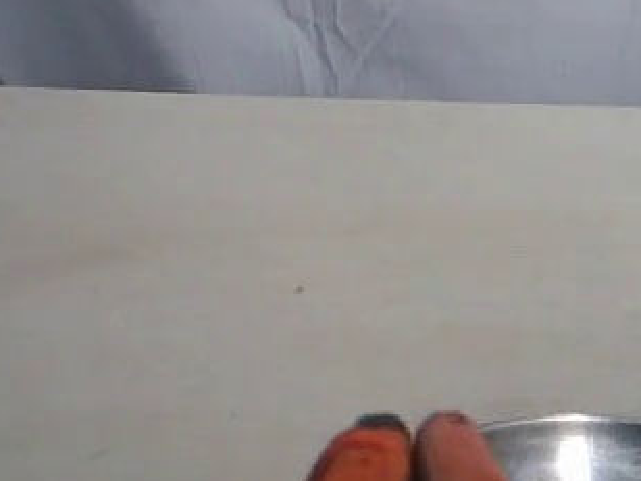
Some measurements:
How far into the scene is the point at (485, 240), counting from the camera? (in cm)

56

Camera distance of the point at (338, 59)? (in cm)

84

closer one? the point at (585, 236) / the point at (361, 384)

point at (361, 384)

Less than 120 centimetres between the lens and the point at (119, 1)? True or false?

true

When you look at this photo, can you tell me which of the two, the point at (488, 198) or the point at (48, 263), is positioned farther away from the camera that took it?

point at (488, 198)

